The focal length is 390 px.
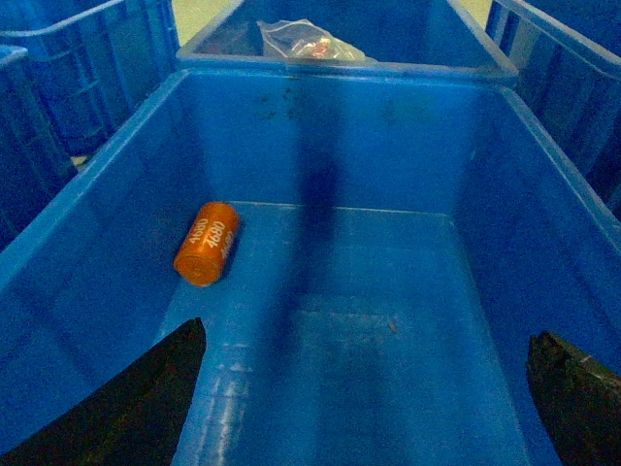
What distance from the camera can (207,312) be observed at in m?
0.364

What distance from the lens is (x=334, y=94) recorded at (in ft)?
1.258

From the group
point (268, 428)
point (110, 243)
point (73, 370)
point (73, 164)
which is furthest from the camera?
point (73, 164)

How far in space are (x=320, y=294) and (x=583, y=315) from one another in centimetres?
22.1

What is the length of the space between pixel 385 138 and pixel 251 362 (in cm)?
26.2

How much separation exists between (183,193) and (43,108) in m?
0.220

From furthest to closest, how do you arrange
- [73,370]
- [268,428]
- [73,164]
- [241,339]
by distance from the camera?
[73,164], [241,339], [268,428], [73,370]

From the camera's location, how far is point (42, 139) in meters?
0.442

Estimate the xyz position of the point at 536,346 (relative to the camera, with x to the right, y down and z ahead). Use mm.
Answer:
(55, 26, 96)

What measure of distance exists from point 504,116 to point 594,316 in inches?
8.15

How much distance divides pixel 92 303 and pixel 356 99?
0.962 feet

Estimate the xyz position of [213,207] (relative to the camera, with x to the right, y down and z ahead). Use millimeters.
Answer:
(-107, -35, 400)

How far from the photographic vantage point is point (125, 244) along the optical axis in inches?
10.89

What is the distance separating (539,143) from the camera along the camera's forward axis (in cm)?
29.4

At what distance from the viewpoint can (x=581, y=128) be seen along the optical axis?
0.453 meters

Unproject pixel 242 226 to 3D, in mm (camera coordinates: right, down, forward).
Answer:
(-87, -16, 447)

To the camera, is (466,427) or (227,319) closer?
(466,427)

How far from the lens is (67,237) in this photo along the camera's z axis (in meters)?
0.214

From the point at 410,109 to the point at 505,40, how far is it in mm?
426

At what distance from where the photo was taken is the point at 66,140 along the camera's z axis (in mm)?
497

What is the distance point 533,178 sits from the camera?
0.974 ft

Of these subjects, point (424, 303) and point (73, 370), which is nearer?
point (73, 370)

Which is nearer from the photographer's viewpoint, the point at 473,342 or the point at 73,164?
the point at 473,342
